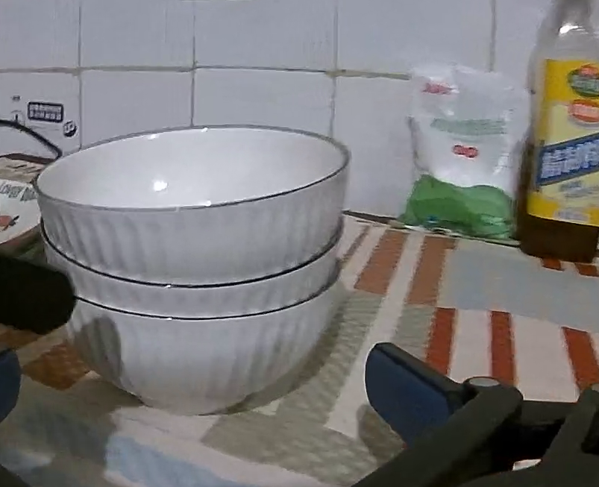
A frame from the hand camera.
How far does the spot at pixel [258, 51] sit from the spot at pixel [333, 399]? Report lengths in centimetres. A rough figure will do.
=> Looks like 40 centimetres.
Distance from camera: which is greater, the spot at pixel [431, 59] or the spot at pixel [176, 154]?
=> The spot at pixel [431, 59] is deeper.
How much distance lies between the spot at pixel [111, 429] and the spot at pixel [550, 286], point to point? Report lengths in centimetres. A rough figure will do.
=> About 32 centimetres.
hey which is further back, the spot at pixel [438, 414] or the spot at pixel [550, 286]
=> The spot at pixel [550, 286] is farther.
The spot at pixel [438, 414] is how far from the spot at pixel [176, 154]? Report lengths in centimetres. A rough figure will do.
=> ~19 centimetres
